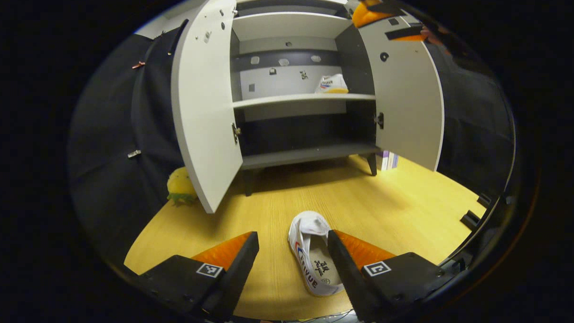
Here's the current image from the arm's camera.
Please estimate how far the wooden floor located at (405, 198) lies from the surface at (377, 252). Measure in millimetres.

402

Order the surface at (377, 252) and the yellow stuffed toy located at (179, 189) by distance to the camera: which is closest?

surface at (377, 252)

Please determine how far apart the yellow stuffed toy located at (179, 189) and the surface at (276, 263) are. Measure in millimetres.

436

